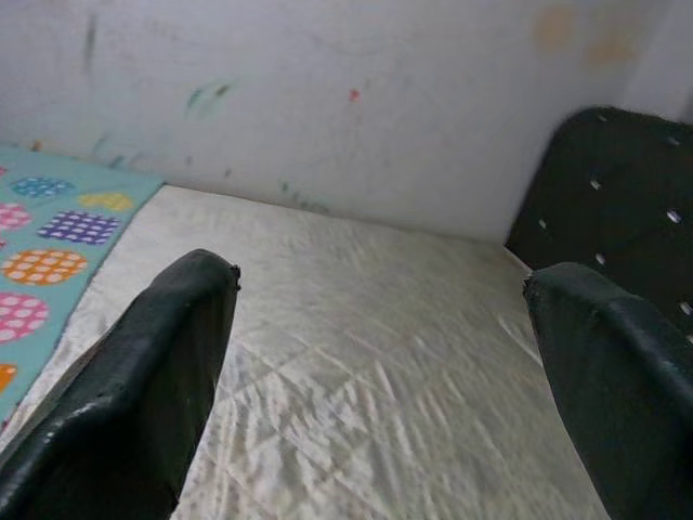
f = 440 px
* **distance camera to the spot at (114, 232):** 97.6 centimeters
* **more distant: the spot at (375, 479) or the spot at (495, 317):** The spot at (495, 317)
* **closer to camera (the spot at (496, 336) vs the spot at (388, 413)):** The spot at (388, 413)
* **the spot at (419, 444) range from camera:** 66.1 centimeters
* **camera range to the spot at (72, 57):** 116.9 centimeters
* **the spot at (388, 413) to the spot at (496, 336) straight line:** 43.7 centimeters
* **distance from the spot at (375, 479) to the spot at (495, 317):** 64.4 centimeters
